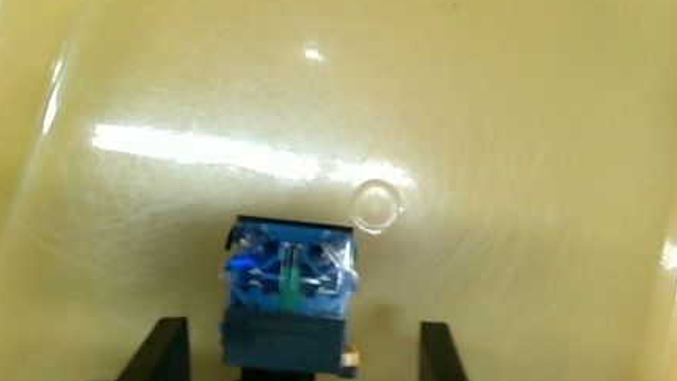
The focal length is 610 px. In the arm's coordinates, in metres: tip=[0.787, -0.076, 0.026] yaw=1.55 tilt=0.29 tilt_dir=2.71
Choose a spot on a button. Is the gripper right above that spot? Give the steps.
Button: pixel (289, 301)
Spot straight below the gripper: (307, 351)
Error right in the picture ≈ -0.005 m
Error up in the picture ≈ 0.013 m
Picture right, in the arm's axes = (cos(yaw), sin(yaw)) = (cos(1.55), sin(1.55)) = (0.021, 1.000)
Picture up, in the arm's axes = (-sin(yaw), cos(yaw)) = (-1.000, 0.021)
Move = error right * picture right + error up * picture up = -0.005 * (0.021, 1.000) + 0.013 * (-1.000, 0.021) = (-0.013, -0.005) m
New position = tip + move = (0.787, -0.076) + (-0.013, -0.005) = (0.774, -0.081) m
Length of the move = sqrt((-0.013)^2 + (-0.005)^2) = 0.014 m
Lined up (within 0.02 m)? 0.014 < 0.02, so yes
